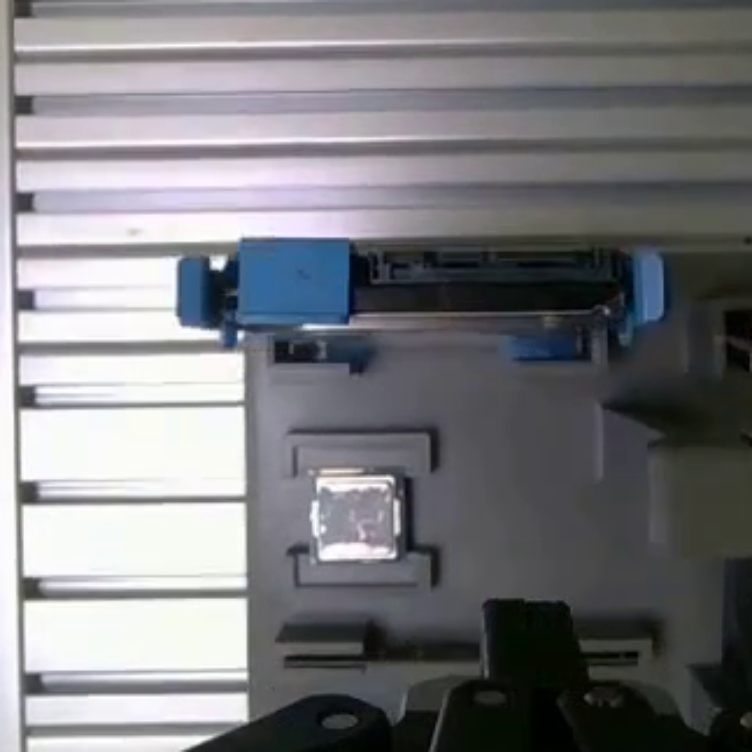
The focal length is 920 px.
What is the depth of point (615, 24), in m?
0.375
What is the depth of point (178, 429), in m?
0.374
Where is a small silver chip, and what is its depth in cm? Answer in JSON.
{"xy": [355, 508], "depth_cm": 35.5}
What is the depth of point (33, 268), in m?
0.374
